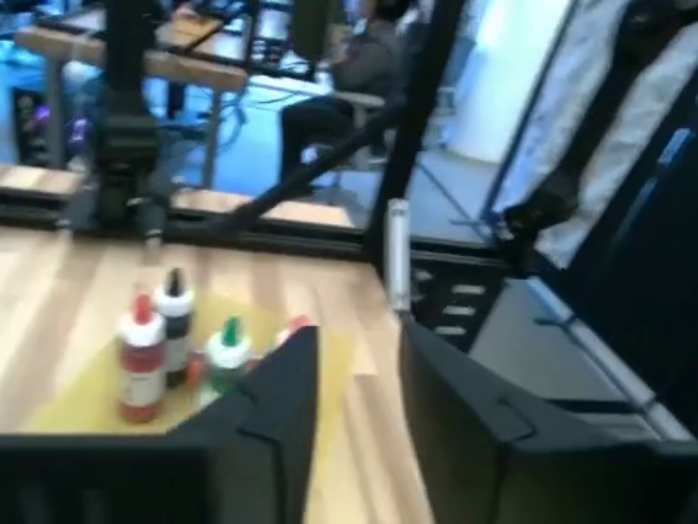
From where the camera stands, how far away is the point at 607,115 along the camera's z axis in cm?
68.2

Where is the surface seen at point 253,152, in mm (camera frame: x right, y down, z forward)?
(-624, -712, 3031)

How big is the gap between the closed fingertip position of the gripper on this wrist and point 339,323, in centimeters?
46.3

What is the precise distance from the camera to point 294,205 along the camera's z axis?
82.9cm

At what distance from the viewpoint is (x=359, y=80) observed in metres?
2.33

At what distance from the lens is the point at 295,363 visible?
84 mm

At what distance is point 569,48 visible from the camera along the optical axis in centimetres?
280.5

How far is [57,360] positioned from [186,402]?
0.13 m

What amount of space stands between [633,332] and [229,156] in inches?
91.49

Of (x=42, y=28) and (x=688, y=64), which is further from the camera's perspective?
(x=688, y=64)

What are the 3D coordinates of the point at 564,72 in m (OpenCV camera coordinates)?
(1.250, -1.105, 2.816)

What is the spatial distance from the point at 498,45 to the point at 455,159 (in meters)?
1.01

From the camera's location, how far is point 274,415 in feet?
0.21

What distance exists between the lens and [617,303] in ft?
7.07

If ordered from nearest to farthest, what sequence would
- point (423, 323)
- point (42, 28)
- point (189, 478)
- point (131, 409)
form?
point (189, 478)
point (131, 409)
point (423, 323)
point (42, 28)

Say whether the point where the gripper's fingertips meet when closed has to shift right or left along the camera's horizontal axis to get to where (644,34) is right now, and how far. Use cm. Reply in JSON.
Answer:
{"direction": "right", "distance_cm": 36.4}

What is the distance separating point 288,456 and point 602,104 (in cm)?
75.2

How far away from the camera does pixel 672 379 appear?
1895 millimetres

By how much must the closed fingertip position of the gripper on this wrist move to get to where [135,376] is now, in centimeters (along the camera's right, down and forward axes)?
(-16.6, 6.7, 23.8)

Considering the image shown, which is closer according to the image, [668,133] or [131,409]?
[131,409]

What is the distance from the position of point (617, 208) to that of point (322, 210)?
184.2cm

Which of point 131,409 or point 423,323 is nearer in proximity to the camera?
point 131,409

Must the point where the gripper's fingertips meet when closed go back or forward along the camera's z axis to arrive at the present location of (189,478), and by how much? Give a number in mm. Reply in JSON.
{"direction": "back", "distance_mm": 76}

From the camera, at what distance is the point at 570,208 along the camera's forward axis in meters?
0.75

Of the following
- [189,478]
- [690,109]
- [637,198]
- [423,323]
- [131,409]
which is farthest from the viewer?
[637,198]

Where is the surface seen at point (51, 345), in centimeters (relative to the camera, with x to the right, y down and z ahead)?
(-28.0, 7.9, 42.2)

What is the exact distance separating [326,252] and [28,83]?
2306mm
